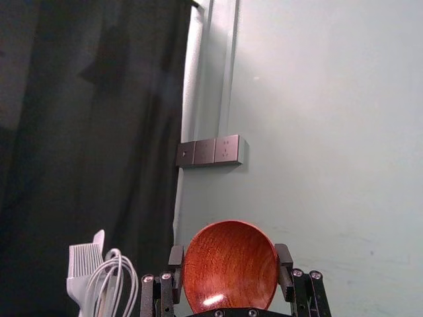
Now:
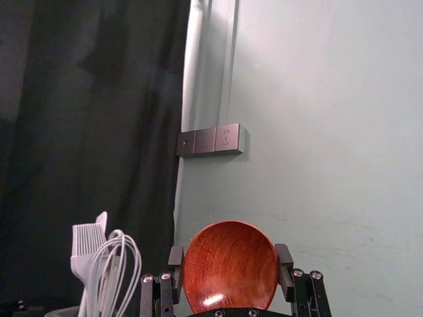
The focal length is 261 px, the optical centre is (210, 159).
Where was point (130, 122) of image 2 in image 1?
[130, 133]
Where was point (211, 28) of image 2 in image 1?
[210, 41]
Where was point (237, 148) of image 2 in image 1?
[237, 159]
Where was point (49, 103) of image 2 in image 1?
[50, 114]
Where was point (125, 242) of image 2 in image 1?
[121, 263]
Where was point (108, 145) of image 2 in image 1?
[108, 156]
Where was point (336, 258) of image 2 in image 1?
[336, 272]
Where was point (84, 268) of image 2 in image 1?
[80, 290]
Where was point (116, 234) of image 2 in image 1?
[113, 254]
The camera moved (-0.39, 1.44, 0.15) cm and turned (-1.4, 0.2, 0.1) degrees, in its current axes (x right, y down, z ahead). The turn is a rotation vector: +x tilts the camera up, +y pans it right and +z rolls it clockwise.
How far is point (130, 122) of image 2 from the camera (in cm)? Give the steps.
Match in image 1: (130, 133)
Lens distortion: small
Without the rotation = (130, 133) rotated by (1.4, -0.2, -0.1) degrees = (129, 127)
Shift in y = 127 - 122 = 5 px, too small to triangulate
Estimated depth ≈ 90.0 cm
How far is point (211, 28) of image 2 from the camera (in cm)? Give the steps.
Match in image 1: (210, 41)
Lens distortion: small
Without the rotation = (210, 41) rotated by (1.4, -0.2, -0.1) degrees = (209, 33)
Shift in y = 33 - 28 = 5 px, too small to triangulate
Estimated depth ≈ 105.7 cm
